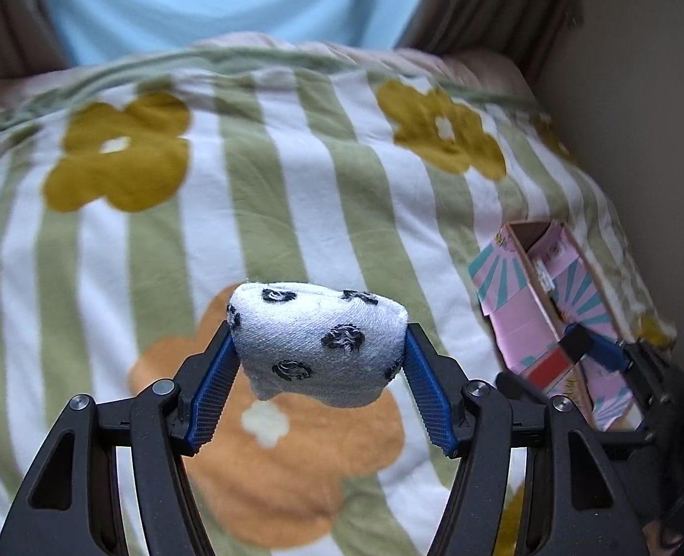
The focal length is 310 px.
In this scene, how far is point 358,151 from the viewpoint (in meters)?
0.41

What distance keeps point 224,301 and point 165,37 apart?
31.85 inches

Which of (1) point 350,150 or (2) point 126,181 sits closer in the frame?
(2) point 126,181

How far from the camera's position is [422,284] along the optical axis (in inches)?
15.53

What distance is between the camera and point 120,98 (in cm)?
35.7

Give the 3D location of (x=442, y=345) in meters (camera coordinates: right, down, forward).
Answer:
(0.127, 0.086, 0.369)

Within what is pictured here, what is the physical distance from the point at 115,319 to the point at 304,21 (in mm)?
928

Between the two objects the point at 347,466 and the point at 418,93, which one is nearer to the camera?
the point at 347,466

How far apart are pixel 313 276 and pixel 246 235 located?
9.3 cm

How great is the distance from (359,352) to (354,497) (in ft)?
0.88

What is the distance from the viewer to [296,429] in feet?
0.94

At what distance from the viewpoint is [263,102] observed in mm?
440

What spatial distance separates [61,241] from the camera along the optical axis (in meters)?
0.26

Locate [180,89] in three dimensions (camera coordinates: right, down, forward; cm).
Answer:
(-26.3, -30.4, 38.4)

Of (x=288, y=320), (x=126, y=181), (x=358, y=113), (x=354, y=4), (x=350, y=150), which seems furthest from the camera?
(x=354, y=4)

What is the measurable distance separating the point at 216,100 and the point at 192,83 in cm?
5.6

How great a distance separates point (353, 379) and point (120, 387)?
278 millimetres

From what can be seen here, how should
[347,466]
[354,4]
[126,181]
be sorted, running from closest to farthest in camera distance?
[347,466]
[126,181]
[354,4]

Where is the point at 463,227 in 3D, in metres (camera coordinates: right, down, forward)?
(0.190, -0.075, 0.451)

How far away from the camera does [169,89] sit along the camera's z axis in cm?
37.9

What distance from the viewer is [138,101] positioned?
0.37m

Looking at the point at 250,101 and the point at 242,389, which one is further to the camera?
the point at 250,101

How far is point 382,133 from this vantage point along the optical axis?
0.48 m
